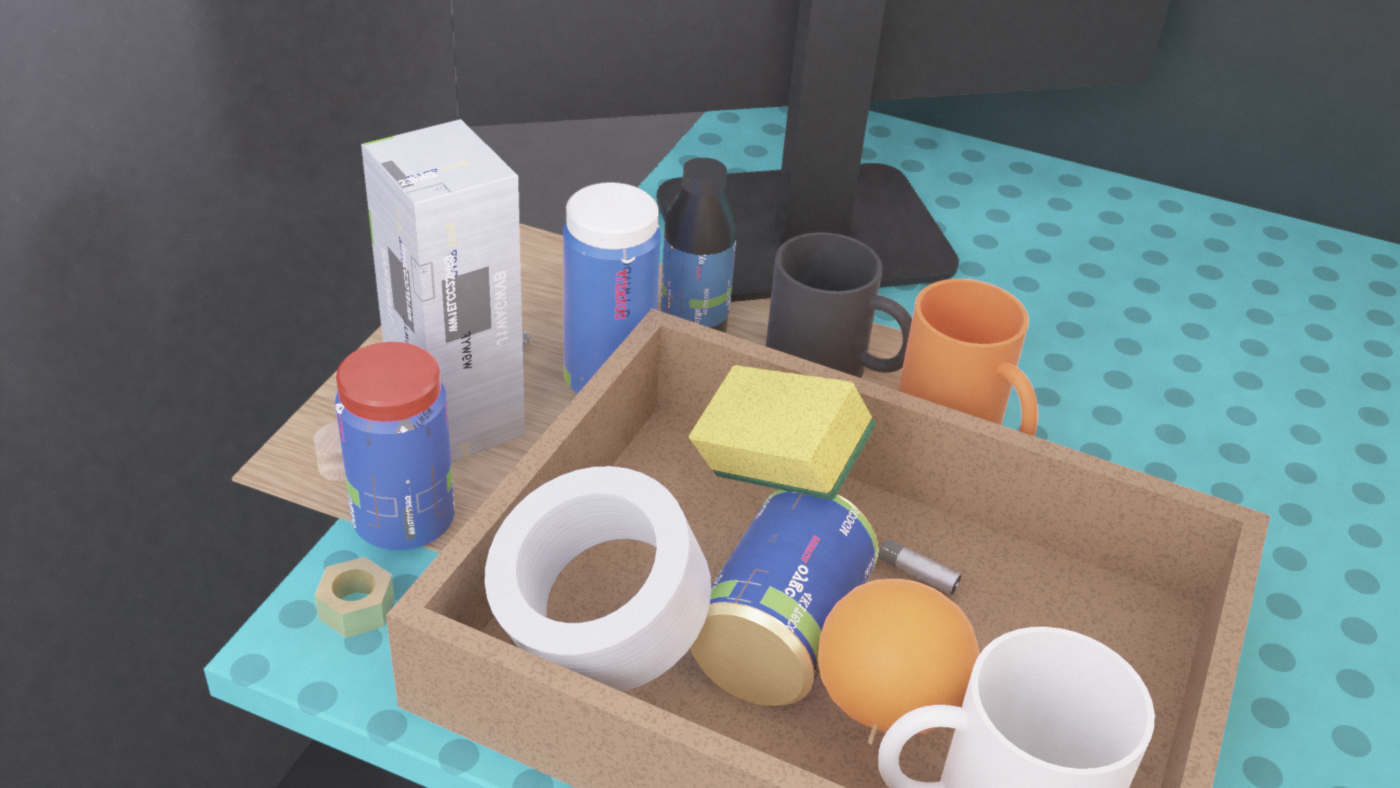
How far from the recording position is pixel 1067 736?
718mm

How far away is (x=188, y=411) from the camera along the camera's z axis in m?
1.23

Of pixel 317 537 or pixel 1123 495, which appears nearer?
pixel 1123 495

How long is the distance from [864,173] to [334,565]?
599 millimetres

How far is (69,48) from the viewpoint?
973mm

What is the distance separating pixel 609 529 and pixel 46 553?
1.924 ft

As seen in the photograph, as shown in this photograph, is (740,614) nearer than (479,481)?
Yes

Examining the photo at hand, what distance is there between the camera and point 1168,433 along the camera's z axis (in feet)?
3.19

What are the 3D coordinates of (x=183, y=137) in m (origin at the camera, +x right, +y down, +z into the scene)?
(-0.414, -0.206, 1.112)

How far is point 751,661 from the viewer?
2.422ft

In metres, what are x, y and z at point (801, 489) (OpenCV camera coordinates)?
(0.058, 0.054, 0.787)

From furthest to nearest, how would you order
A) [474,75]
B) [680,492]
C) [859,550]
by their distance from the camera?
1. [474,75]
2. [680,492]
3. [859,550]

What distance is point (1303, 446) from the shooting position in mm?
969

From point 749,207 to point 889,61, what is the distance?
170 millimetres

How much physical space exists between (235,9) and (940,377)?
658mm

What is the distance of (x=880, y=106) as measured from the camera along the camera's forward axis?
1297 mm

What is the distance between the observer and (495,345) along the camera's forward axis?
0.86 metres
